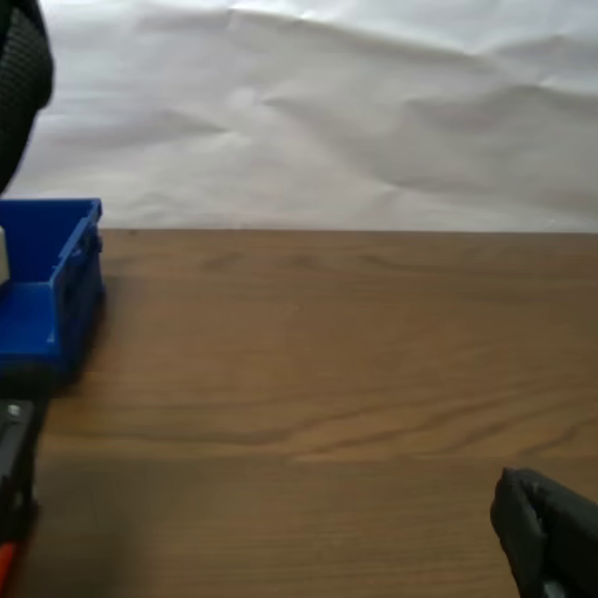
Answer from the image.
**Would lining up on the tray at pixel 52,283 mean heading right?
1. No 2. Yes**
1

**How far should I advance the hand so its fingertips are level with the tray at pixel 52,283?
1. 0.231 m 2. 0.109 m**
1

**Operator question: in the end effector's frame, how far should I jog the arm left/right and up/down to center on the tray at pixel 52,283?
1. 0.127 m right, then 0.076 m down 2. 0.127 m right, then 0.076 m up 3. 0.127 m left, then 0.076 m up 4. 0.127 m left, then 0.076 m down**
4

